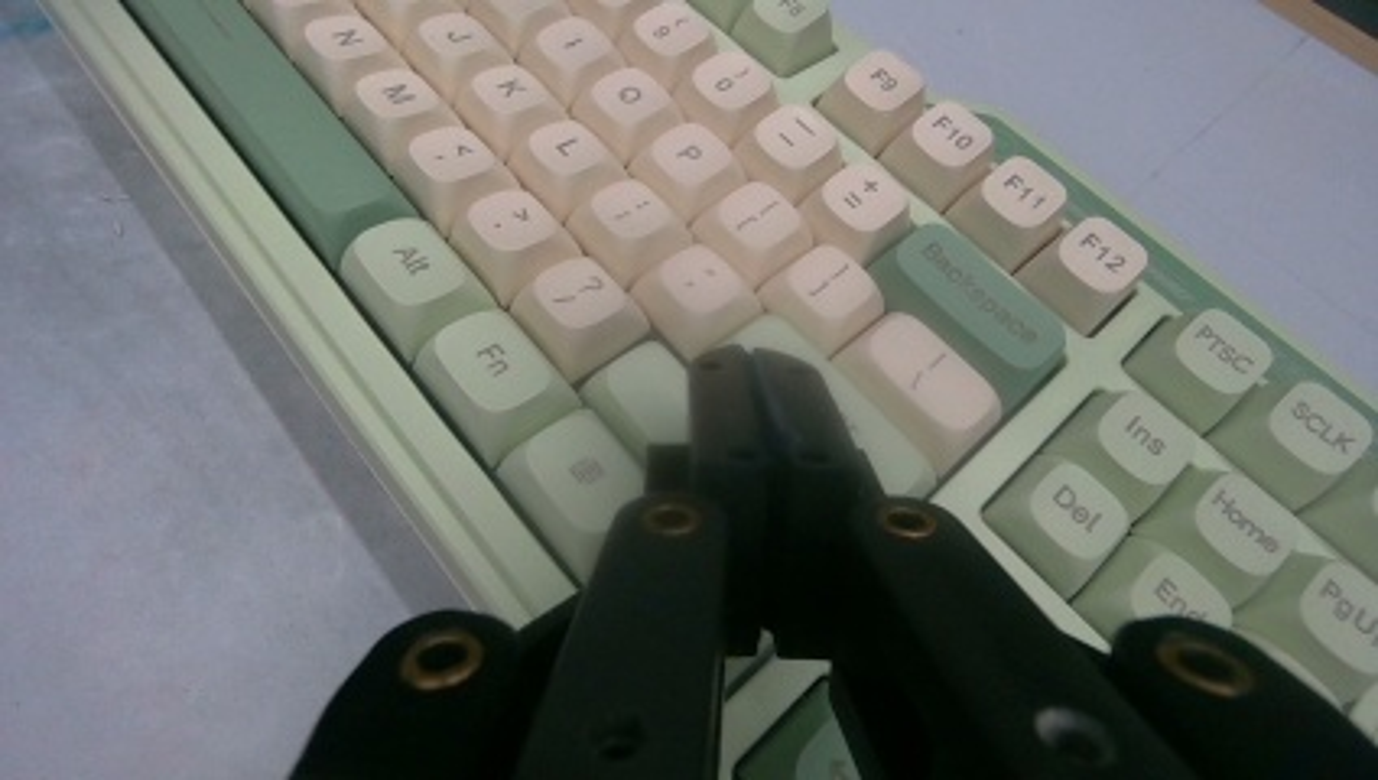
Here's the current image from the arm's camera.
In reality, the Fn key at column 492, row 365 is 1.6 cm wide.
The distance from the camera to the Fn key at column 492, row 365 is 10.9 cm.
The Backspace key at column 973, row 294 appears at a camera distance of 12.7 cm.
A string stretched from the Backspace key at column 973, row 294 to the Fn key at column 492, row 365 would measure 8.5 cm.
